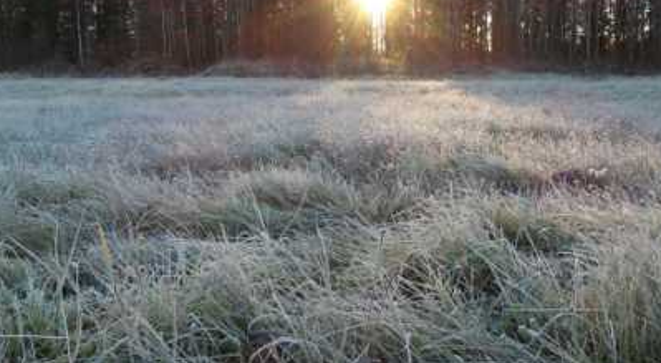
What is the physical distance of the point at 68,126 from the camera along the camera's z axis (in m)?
6.03

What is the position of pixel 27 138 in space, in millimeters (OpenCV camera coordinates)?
(-3279, -475, 5140)

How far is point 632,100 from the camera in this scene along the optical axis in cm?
919

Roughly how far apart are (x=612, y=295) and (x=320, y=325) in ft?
2.40

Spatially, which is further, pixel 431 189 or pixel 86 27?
pixel 86 27

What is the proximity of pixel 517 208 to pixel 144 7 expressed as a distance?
3790cm

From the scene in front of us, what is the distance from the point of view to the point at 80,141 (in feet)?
15.6

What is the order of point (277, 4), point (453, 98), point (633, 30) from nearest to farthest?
1. point (453, 98)
2. point (633, 30)
3. point (277, 4)

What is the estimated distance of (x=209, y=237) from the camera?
2.07 metres

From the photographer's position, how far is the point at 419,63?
2792 centimetres

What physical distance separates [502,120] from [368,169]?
337 centimetres

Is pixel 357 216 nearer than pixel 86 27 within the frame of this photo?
Yes

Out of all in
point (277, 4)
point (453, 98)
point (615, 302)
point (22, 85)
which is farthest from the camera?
point (277, 4)

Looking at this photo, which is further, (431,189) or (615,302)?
(431,189)

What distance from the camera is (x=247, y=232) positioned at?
2159 millimetres

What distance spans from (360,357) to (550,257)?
37.5 inches

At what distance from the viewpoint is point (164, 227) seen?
7.42 ft

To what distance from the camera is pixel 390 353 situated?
1164mm

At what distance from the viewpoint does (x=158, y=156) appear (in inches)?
150

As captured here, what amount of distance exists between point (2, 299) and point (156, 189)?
128 cm

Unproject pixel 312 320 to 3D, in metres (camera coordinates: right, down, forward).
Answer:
(-0.05, 0.36, 1.27)

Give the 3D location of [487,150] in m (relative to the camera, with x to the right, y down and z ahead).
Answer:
(1.23, -0.25, 3.70)

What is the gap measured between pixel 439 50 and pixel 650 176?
28.8 meters
